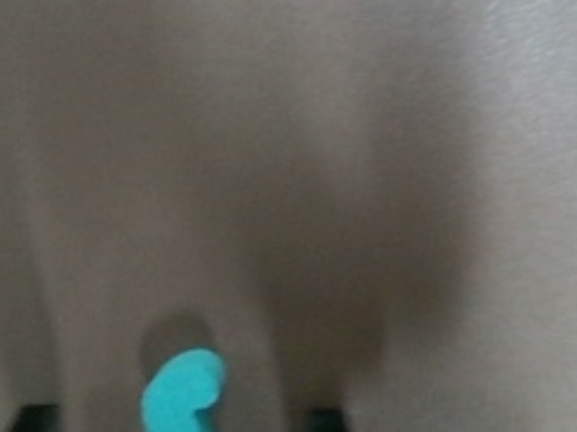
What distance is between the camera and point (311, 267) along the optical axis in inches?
6.01

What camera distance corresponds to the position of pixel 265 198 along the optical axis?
5.92 inches

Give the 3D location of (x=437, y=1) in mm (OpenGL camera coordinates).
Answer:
(24, 35, -140)

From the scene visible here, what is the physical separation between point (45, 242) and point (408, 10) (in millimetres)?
75

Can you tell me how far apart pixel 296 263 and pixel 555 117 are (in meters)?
0.050

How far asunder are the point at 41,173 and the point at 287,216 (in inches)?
1.74

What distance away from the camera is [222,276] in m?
0.154

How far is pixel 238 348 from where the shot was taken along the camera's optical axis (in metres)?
0.157

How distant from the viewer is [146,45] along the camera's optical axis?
0.145 m

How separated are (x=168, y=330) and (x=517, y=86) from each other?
0.073 metres

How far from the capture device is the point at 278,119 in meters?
0.147

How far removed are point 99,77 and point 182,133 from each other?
17mm

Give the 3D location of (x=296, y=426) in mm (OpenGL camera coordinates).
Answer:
(1, -37, -160)

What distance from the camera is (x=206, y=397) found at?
15.2cm

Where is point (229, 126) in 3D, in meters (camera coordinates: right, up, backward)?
(-0.010, 0.015, -0.148)

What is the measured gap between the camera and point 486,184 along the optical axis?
0.147 metres

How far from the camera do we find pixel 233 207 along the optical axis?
151mm

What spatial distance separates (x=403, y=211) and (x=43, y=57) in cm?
6.8
